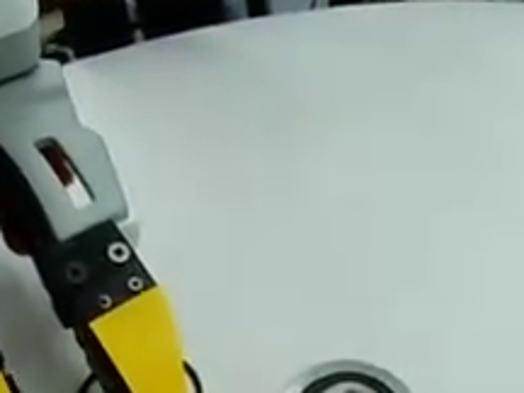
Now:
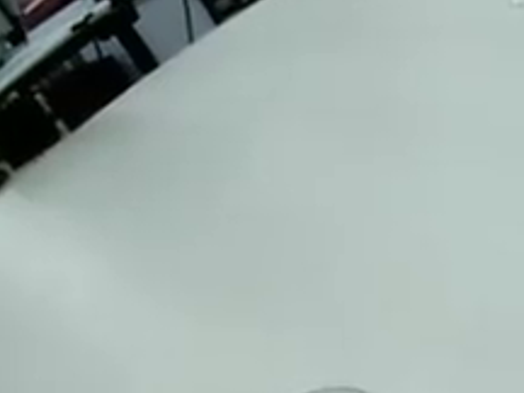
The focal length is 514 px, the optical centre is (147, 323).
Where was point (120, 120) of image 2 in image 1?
[222, 46]
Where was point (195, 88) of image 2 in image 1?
[309, 50]
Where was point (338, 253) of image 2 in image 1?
[403, 249]
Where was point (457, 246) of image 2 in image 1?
[516, 296]
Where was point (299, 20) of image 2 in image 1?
[430, 38]
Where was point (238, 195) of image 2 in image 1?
[320, 157]
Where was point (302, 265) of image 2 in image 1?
[364, 244]
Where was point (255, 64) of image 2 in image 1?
[371, 54]
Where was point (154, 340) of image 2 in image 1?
[191, 251]
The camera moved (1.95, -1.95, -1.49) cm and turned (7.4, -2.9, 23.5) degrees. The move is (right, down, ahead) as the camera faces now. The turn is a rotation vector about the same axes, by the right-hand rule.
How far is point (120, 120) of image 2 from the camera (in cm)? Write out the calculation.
Match in image 1: (222, 46)
Lens distortion: too large to triangulate
Estimated depth ≈ 54.6 cm
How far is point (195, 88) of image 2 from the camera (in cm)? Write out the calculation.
Match in image 1: (309, 50)
Lens distortion: too large to triangulate
Estimated depth ≈ 49.4 cm
